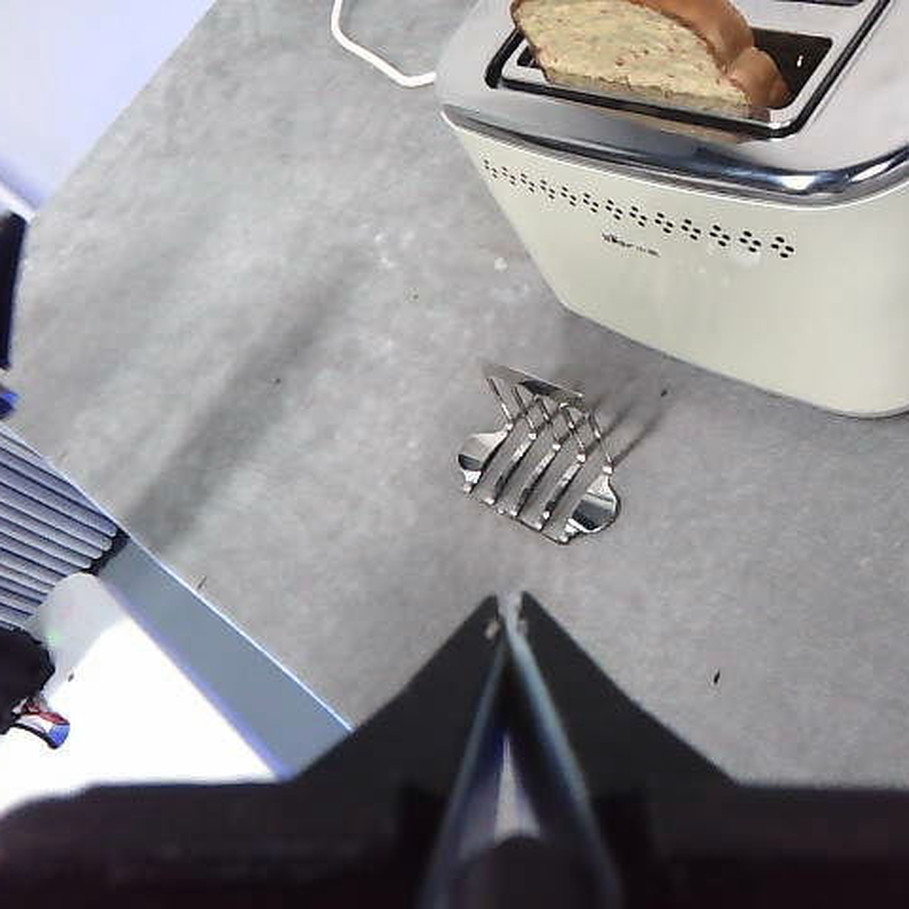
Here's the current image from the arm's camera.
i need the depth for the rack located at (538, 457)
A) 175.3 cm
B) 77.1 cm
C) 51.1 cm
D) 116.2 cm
C
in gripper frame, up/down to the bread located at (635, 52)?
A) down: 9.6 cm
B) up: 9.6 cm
B
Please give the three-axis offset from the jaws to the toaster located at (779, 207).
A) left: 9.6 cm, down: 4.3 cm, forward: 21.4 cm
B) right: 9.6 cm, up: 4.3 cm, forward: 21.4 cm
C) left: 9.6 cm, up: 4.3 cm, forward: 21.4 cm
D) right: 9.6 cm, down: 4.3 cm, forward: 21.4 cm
B
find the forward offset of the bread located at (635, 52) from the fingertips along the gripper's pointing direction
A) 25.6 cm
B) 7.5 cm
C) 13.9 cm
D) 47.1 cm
A
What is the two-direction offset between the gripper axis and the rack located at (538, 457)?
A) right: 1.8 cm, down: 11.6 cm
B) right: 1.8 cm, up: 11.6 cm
A
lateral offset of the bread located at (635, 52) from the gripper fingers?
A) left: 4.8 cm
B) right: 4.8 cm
B
